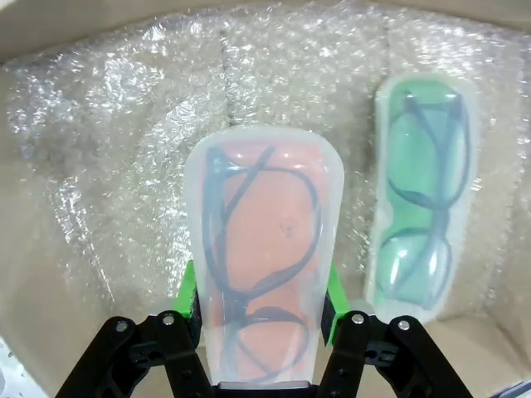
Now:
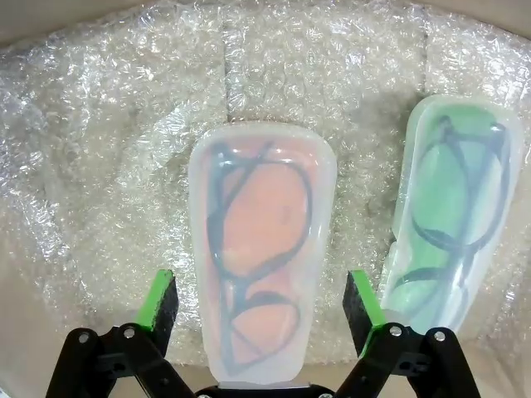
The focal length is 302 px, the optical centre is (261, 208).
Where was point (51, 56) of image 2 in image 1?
[77, 60]
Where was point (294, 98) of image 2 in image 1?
[281, 87]
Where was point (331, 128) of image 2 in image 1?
[314, 110]
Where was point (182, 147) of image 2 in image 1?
[191, 133]
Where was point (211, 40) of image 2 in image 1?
[211, 43]
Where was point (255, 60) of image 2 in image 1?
[247, 58]
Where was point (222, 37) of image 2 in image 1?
[220, 41]
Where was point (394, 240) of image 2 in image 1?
[377, 203]
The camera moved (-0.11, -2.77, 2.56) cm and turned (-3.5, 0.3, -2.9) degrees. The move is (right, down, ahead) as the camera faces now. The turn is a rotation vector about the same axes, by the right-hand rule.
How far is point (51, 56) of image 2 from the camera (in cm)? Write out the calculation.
In image 1: (77, 60)
Lens distortion: too large to triangulate
Estimated depth ≈ 12.4 cm
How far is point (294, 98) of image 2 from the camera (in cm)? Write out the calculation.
In image 1: (281, 87)
Lens distortion: too large to triangulate
Estimated depth ≈ 13.5 cm
